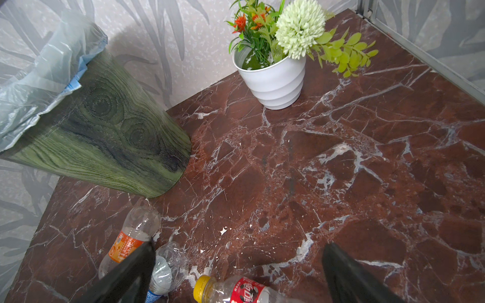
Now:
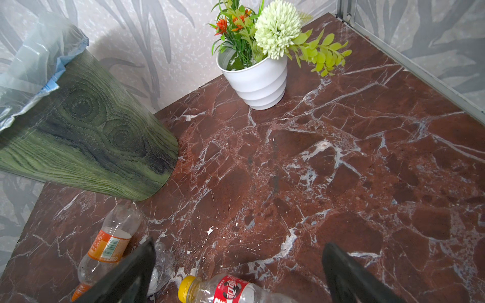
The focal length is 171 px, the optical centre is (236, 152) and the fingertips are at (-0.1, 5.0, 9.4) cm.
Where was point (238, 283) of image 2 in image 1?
[254, 286]
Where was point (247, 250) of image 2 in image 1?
[262, 253]
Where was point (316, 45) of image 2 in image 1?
[341, 45]
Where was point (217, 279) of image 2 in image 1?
[233, 281]
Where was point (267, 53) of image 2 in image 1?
[288, 53]
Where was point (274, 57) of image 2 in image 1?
[295, 56]
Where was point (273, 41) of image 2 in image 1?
[296, 40]
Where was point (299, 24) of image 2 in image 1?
[324, 23]
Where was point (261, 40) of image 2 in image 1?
[283, 39]
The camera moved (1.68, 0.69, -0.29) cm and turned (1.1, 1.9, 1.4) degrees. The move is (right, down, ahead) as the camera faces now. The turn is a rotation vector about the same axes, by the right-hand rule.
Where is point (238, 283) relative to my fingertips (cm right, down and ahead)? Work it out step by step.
Match in image 1: (254, 286)
Lens distortion: small
Corrected for the turn = (254, 286) rotated by (-1.1, -1.9, -1.4) degrees = (252, 291)
Parallax in x = 252 - 238 = 14 px
Pixels from centre = 252 - 236 = 16 px
Depth = (focal length * move right - pixels from centre * move ahead) / parallax = (171 * 1.68 - 16 * (-0.29)) / 14 = (287.28 - (-4.64)) / 14 = 291.92 / 14 = 20.9 cm
Right of the camera: about 0.3 cm
Down from the camera: about 15.0 cm
Offset = (right, down, depth) - fingertips = (0.3, 15.0, 20.9) - (-0.1, 5.0, 9.4) = (0.4, 10.0, 11.5) cm
Between the fingers? no
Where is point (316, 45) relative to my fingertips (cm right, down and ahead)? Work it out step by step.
Match in image 1: (341, 45)
Lens distortion: small
Corrected for the turn = (341, 45) rotated by (-1.1, -1.9, -1.4) degrees = (330, 49)
Parallax in x = 330 - 316 = 14 px
Pixels from centre = 330 - 236 = 94 px
Depth = (focal length * move right - pixels from centre * move ahead) / parallax = (171 * 1.68 - 94 * (-0.29)) / 14 = (287.28 - (-27.26)) / 14 = 314.54 / 14 = 22.5 cm
Right of the camera: about 10.6 cm
Down from the camera: about -13.3 cm
Offset = (right, down, depth) - fingertips = (10.6, -13.3, 22.5) - (-0.1, 5.0, 9.4) = (10.7, -18.3, 13.1) cm
Between the fingers? no
